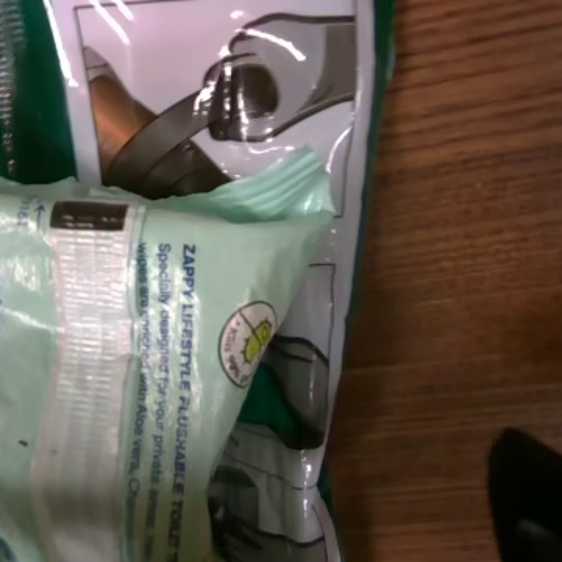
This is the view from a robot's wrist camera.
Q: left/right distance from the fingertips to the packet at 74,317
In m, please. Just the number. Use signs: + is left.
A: +0.023
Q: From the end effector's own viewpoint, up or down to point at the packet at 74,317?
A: up
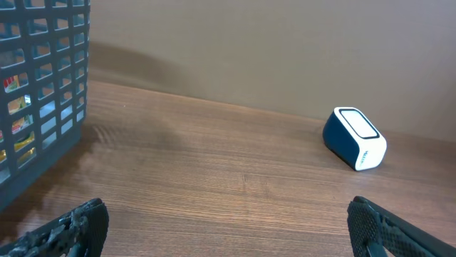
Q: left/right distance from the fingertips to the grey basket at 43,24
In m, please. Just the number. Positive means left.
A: +0.196
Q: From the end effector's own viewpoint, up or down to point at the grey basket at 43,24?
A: up
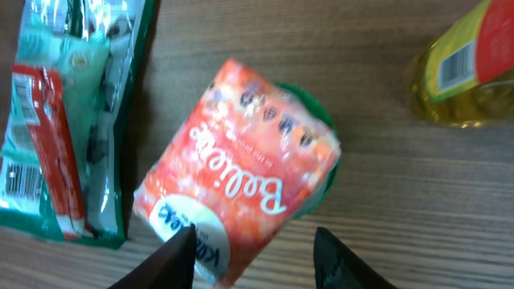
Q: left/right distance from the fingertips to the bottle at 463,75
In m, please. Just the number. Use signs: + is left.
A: -0.091
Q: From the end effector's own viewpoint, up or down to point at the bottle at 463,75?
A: up
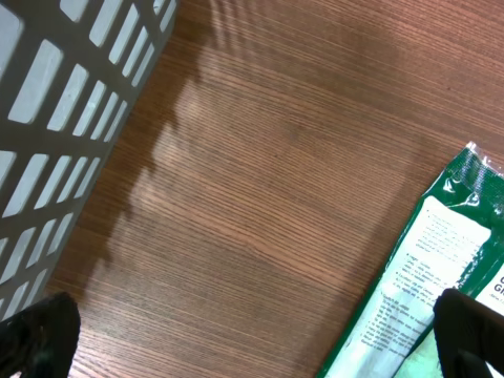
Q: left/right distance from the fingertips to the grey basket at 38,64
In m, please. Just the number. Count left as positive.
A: +0.066
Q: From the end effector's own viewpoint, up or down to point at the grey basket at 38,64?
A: up
